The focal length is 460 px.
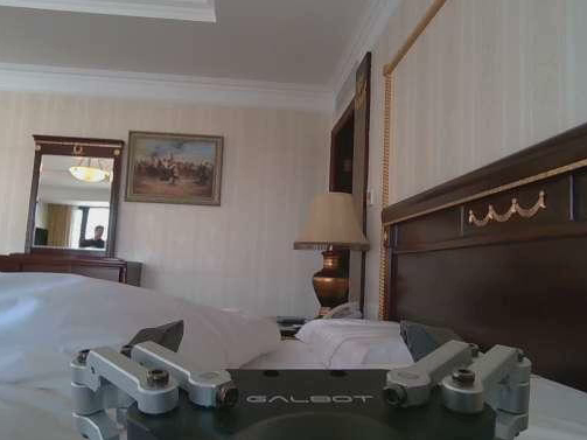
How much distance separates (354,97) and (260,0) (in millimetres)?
894

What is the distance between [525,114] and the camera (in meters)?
1.24

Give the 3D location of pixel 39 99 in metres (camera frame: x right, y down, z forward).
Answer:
(-2.168, -1.026, 3.774)

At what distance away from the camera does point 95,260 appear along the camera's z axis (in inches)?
126.79

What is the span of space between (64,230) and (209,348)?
3146 millimetres

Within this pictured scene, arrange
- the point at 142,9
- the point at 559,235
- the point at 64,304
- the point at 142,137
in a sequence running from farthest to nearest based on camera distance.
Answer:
the point at 142,137 → the point at 142,9 → the point at 559,235 → the point at 64,304

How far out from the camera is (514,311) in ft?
3.86

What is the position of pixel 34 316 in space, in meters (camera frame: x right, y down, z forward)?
(-0.413, 0.154, 0.702)

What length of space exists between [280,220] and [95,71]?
2.02m

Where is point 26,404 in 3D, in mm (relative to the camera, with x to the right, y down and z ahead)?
(-369, 255, 606)

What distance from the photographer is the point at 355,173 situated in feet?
9.90

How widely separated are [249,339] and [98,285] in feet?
1.64

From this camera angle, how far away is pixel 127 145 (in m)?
3.81

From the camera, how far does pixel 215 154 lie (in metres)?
3.89

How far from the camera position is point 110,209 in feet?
12.16

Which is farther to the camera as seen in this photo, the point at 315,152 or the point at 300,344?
the point at 315,152

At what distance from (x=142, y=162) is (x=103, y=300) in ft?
10.49

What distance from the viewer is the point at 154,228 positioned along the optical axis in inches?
148.47

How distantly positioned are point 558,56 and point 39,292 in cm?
124.0

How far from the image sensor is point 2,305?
0.69 meters

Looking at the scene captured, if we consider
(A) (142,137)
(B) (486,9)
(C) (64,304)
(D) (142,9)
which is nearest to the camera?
(C) (64,304)

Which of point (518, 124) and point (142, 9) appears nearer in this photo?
point (518, 124)

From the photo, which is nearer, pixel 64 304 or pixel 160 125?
pixel 64 304
